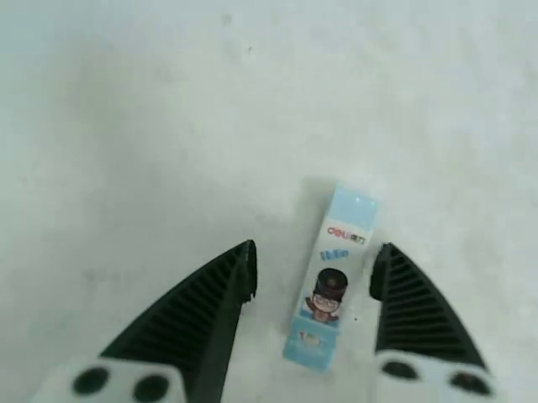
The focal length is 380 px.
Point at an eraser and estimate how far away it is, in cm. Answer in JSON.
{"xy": [337, 260], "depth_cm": 14.6}
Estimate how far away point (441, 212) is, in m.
0.151
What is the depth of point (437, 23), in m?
0.140
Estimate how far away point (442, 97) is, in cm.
14.6
